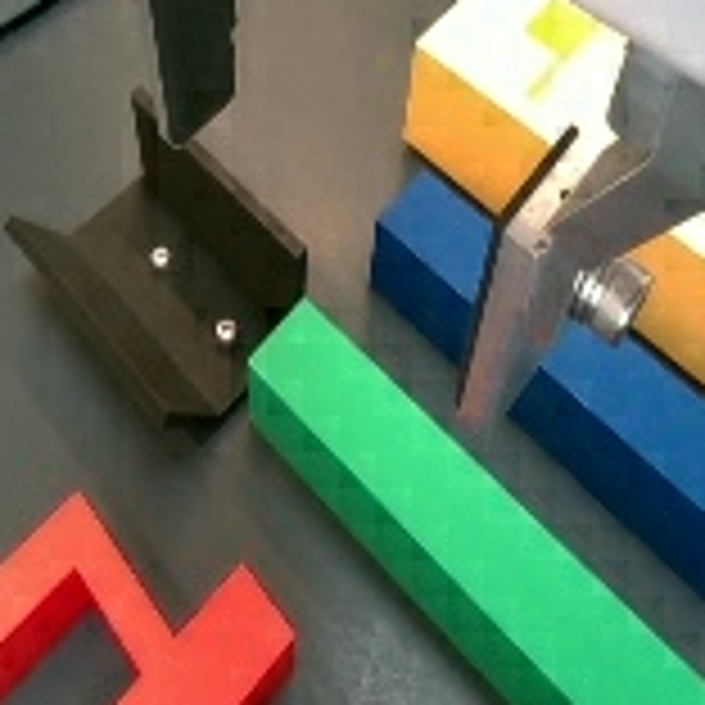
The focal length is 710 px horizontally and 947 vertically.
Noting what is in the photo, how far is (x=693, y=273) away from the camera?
1.083 ft

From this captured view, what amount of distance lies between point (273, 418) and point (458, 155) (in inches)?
6.43

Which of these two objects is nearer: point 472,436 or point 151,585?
point 151,585

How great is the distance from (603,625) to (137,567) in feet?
0.605

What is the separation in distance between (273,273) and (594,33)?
0.205 metres

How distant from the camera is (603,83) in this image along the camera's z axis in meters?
0.377

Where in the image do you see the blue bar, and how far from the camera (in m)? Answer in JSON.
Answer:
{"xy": [585, 395], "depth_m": 0.306}

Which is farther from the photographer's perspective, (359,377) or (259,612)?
(359,377)

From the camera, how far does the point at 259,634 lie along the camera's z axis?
254mm

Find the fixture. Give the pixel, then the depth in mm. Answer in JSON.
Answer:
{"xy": [169, 286], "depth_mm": 353}

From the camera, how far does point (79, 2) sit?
1.510ft

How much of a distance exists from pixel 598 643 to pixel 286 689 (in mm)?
117

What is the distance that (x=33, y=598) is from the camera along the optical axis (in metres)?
0.251

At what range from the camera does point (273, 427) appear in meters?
0.311

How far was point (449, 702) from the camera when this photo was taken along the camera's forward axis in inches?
11.00

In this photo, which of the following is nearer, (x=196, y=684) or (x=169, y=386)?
(x=196, y=684)

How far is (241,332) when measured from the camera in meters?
0.344

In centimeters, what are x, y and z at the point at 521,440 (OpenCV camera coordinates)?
(7.8, 3.1, 33.6)

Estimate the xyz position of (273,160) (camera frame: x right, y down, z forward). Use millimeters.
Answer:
(-46, -83, 407)
